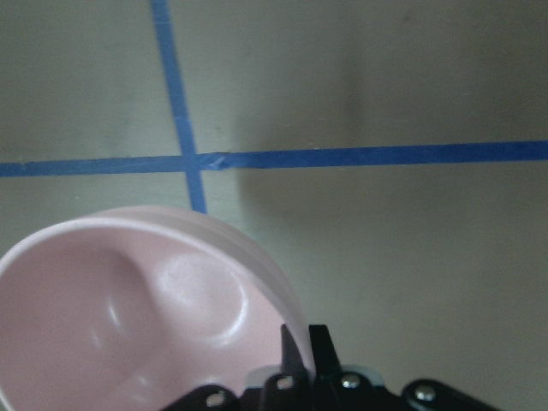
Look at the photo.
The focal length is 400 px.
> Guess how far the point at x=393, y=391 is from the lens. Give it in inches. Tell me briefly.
The point at x=393, y=391 appears at a camera distance of 10.2 in.
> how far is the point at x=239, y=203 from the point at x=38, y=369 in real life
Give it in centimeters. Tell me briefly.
The Euclidean distance from the point at x=38, y=369 to the point at x=239, y=203 measures 12.6 cm.
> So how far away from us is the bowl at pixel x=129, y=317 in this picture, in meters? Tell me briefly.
The bowl at pixel x=129, y=317 sits 0.184 m from the camera.
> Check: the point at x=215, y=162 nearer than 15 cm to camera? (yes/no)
No
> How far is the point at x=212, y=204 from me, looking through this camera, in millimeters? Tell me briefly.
From the lens, the point at x=212, y=204 is about 239 mm away.
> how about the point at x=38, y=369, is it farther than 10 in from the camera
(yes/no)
No
